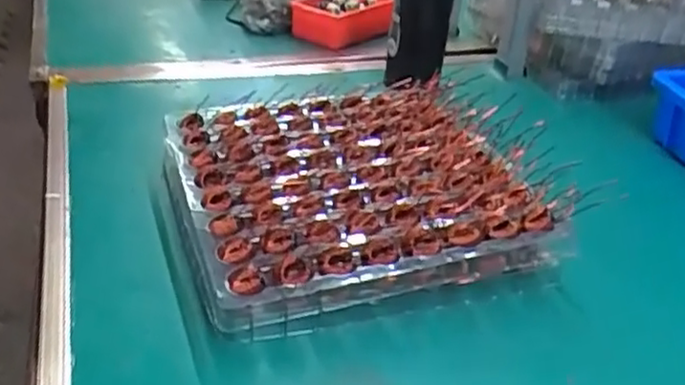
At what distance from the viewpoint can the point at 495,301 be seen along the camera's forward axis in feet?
1.87

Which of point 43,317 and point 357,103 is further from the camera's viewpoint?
point 357,103

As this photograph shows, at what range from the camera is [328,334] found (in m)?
0.52

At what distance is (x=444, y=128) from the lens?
0.69 meters

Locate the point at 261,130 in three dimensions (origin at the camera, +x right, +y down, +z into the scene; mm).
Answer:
(-75, -58, 649)

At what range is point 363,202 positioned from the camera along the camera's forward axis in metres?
0.57

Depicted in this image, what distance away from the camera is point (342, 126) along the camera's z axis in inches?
26.15

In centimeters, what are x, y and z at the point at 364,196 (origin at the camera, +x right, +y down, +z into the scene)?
(1.8, 0.3, 57.6)

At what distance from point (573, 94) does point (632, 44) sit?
9.8cm

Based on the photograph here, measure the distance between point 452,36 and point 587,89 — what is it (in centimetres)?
26.8

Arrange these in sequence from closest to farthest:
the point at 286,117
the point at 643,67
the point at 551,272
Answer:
the point at 551,272, the point at 286,117, the point at 643,67

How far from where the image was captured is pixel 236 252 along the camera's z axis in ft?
1.70

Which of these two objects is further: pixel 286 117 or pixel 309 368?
pixel 286 117

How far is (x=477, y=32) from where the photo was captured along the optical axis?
1183 millimetres

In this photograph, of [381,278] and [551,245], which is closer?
[381,278]

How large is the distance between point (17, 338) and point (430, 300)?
42.36 inches

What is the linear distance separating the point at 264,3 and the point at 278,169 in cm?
41.7

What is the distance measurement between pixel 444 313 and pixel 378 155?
0.16 meters

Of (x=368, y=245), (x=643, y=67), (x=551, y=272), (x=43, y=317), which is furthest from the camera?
(x=643, y=67)

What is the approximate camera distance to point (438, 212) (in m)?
0.56

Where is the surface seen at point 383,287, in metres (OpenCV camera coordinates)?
(0.030, 0.069, 0.521)

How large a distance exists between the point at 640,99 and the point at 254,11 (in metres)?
0.56

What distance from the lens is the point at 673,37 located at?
95.9cm
